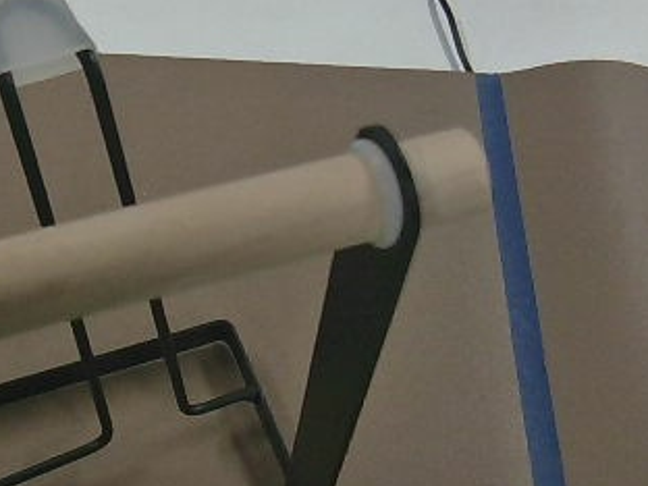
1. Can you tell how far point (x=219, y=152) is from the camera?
Around 36.8 cm.
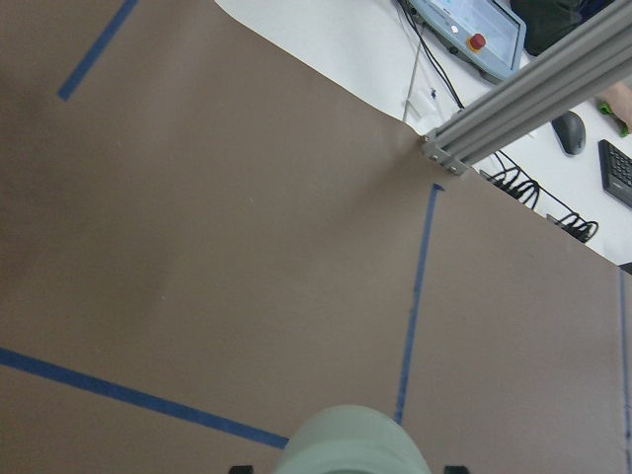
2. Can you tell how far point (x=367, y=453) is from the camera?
Around 13.5 cm.
